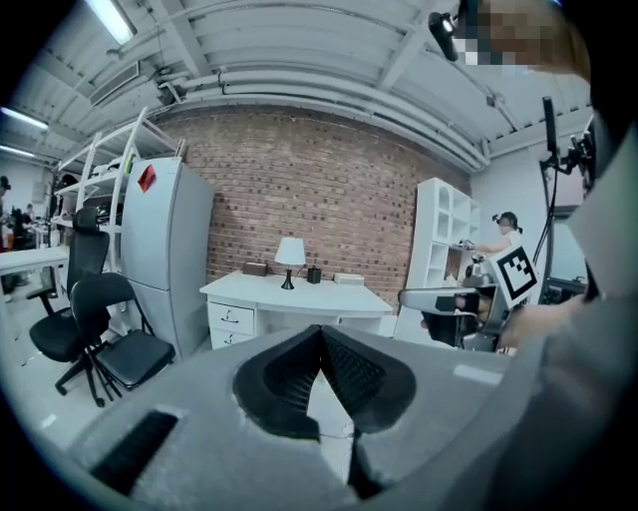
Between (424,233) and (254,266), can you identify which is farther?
(424,233)

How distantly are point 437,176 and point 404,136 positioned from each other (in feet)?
2.238

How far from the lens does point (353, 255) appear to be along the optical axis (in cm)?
147.7

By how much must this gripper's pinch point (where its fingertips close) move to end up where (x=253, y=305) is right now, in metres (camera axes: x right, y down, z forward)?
(-0.392, 0.266, 0.722)

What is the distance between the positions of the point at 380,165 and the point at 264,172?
1204 millimetres

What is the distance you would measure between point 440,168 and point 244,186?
2.441 metres

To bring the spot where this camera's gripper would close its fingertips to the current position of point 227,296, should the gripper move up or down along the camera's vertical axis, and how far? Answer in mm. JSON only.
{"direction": "down", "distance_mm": 197}

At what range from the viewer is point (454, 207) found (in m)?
1.323

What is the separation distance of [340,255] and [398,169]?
47.51 inches

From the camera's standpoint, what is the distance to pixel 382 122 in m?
1.263

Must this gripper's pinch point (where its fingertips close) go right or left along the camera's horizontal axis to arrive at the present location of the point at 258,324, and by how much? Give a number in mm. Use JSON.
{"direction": "left", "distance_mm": 396}

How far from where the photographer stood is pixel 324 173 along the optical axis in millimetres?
1357

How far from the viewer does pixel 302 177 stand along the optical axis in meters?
1.332

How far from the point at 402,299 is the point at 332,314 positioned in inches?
30.82

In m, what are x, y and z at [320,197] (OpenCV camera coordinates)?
(0.024, -0.526, 1.375)

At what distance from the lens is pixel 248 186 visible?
1264 mm

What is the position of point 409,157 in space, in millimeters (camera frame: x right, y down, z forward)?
(1105, -1158, 1481)

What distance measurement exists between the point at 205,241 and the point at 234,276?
448 millimetres

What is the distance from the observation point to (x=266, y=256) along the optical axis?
135.1 centimetres

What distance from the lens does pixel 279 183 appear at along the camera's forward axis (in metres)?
1.305

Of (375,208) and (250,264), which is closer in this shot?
(250,264)

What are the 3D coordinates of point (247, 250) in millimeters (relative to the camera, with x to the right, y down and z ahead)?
(-650, -24, 1319)

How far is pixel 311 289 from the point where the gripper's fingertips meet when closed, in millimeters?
1016

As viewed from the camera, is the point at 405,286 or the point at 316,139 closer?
the point at 316,139

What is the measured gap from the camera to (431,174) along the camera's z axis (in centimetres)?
154.7
